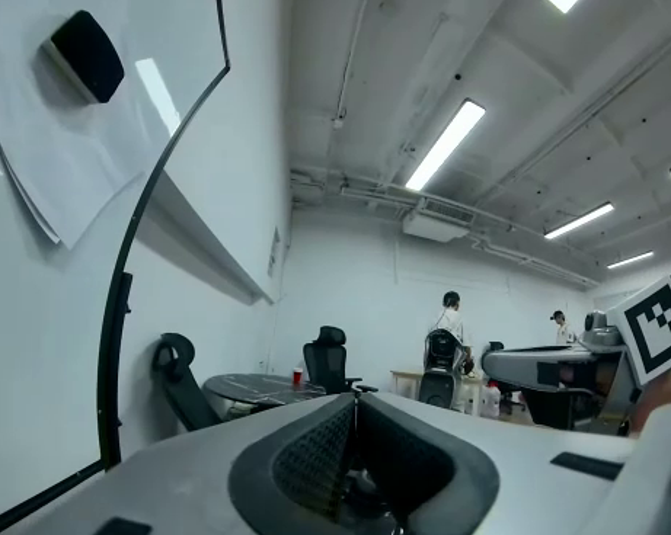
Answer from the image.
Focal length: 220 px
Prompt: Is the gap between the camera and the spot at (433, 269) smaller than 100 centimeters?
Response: No

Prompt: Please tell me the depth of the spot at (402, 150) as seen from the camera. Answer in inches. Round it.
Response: It's about 89 inches away.

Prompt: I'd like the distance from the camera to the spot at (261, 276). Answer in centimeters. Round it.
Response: Roughly 194 centimeters.

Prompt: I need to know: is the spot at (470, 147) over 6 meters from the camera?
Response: No

